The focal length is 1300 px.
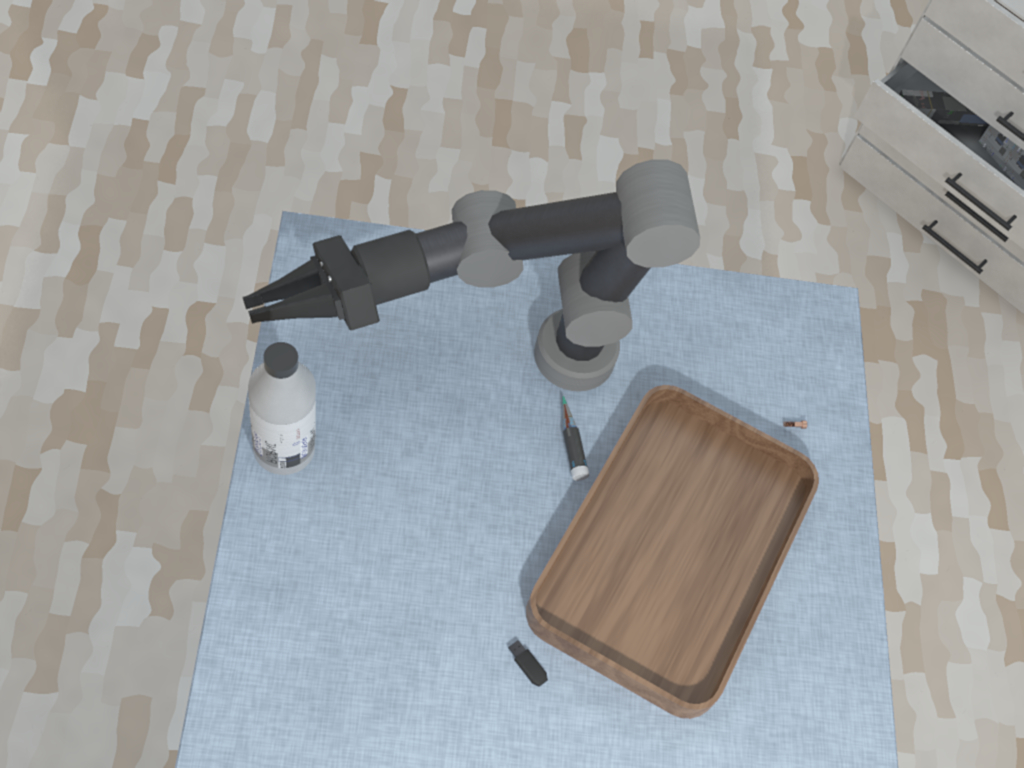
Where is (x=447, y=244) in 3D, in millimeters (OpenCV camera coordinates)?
(-62, -135, 1254)

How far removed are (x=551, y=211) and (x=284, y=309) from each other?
267 mm

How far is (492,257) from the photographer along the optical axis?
1254mm

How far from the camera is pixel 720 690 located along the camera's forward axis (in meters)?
1.183

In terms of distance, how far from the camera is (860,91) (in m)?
2.747

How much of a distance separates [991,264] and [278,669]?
5.917 ft

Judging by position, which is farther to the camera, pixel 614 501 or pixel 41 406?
pixel 41 406

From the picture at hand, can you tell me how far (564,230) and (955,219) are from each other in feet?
5.006

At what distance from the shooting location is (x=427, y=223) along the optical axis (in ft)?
7.950

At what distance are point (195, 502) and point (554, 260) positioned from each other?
918 millimetres

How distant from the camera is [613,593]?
1246 mm

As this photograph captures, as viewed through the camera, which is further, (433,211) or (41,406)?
(433,211)

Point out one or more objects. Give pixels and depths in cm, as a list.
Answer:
- plug (528, 664): 119.4 cm
- marker (574, 445): 130.4 cm

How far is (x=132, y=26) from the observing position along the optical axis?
2.562 meters

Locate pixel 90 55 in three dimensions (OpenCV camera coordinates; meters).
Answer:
(-0.817, -0.637, 2.511)

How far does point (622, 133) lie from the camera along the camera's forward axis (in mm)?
2598

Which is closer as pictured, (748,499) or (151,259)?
(748,499)

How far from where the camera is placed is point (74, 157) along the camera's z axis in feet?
7.834
